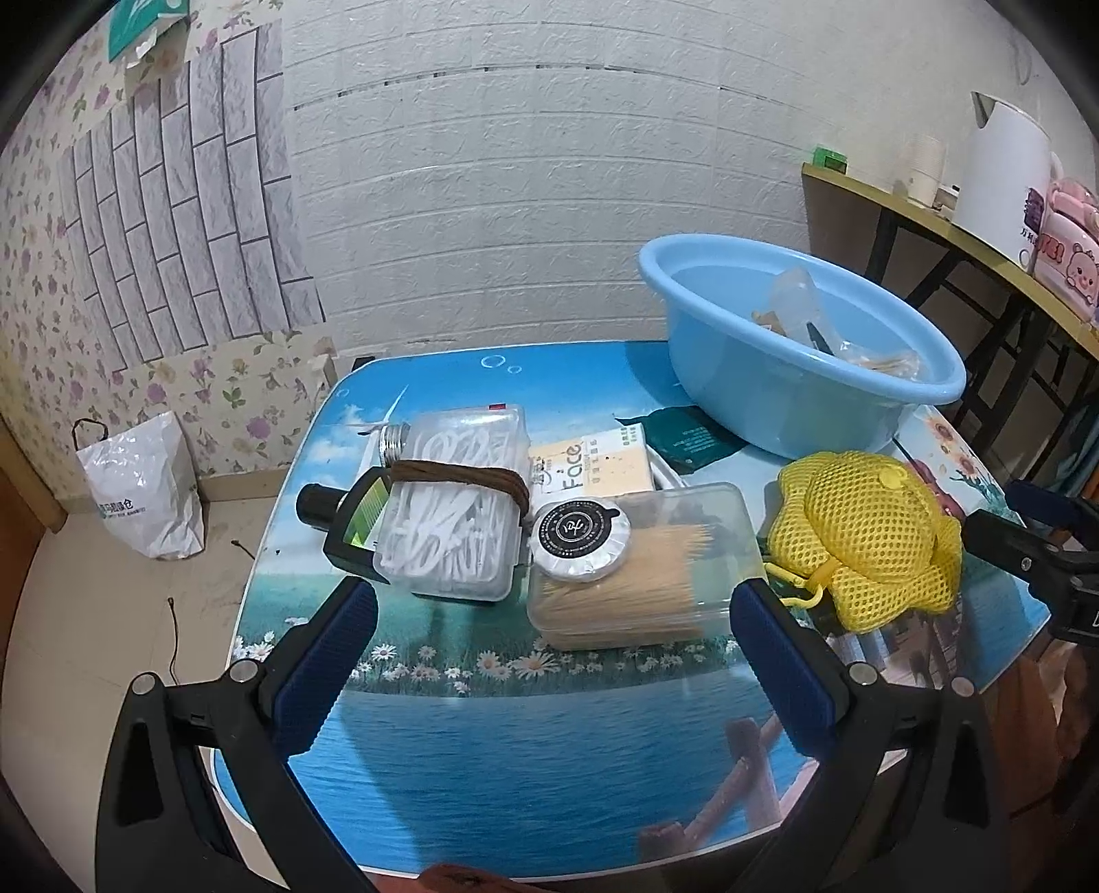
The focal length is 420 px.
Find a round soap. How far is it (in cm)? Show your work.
Position in the image: (582, 538)
Opposite edges: (531, 539), (628, 539)
Span in pixels = 628 - 531 = 97 px
Actual span ≈ 3.7 cm
Distance = focal length * actual span / span in pixels = 420 * 3.7 / 97 = 16.0 cm
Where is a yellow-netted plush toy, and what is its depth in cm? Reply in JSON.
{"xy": [860, 528], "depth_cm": 14.8}
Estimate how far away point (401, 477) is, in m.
0.166
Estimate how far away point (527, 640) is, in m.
0.169
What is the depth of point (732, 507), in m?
0.162
